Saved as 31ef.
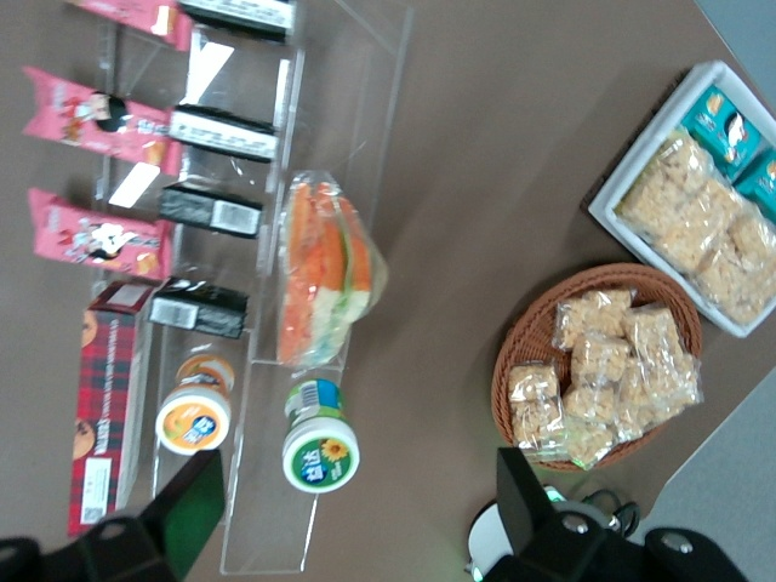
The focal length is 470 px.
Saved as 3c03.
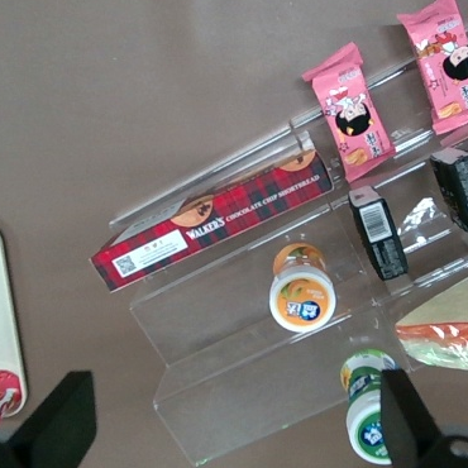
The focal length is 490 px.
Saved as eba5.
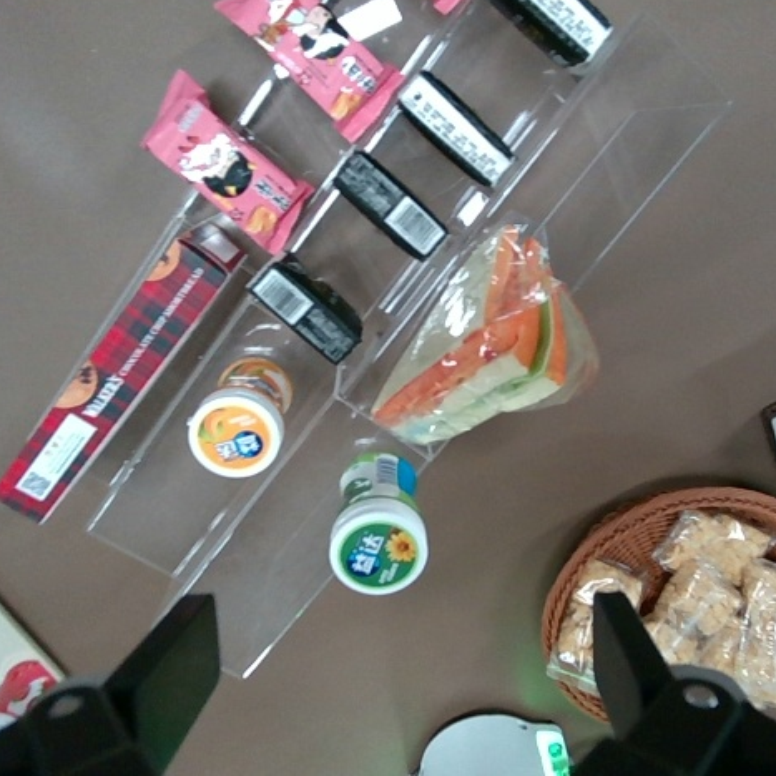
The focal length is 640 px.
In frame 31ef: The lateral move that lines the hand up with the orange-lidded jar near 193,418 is 5.9 inches left.
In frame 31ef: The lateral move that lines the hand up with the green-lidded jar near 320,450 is 1.7 inches left.
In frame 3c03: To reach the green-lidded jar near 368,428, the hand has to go right.
